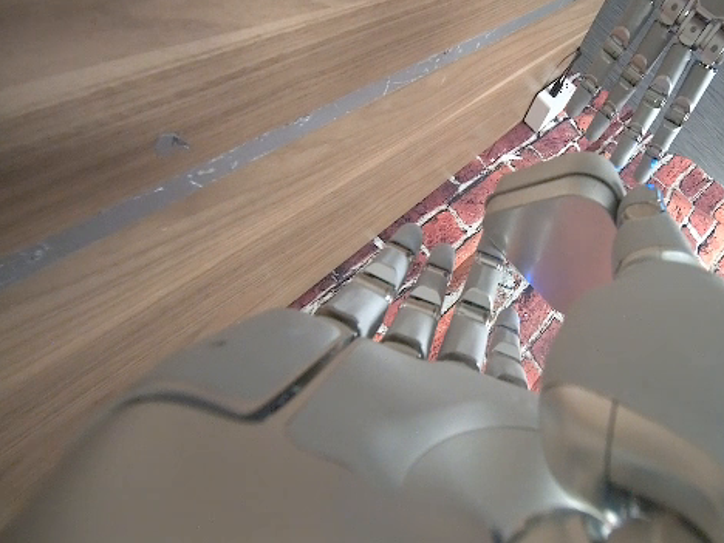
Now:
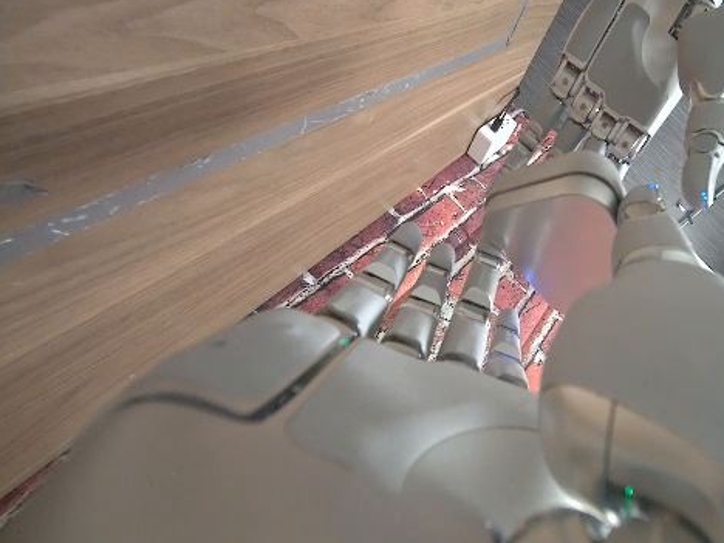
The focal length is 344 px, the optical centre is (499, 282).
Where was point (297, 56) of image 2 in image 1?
[387, 12]
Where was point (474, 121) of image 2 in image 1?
[533, 86]
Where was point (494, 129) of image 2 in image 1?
[553, 94]
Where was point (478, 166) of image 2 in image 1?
[535, 133]
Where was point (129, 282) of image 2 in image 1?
[241, 234]
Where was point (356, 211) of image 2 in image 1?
[421, 177]
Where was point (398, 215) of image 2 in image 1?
[458, 183]
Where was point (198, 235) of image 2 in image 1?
[295, 194]
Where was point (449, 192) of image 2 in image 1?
[506, 161]
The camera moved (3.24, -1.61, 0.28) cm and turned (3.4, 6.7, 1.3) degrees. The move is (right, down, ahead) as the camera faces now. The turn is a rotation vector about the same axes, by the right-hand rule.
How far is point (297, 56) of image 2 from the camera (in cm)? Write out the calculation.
Match in image 1: (387, 12)
Lens distortion: small, but non-square pixels can throw off triangulation
Depth by eye ≈ 26.8 cm
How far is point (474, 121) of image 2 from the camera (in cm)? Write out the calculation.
Match in image 1: (533, 86)
Lens distortion: small, but non-square pixels can throw off triangulation
Depth by eye ≈ 74.4 cm
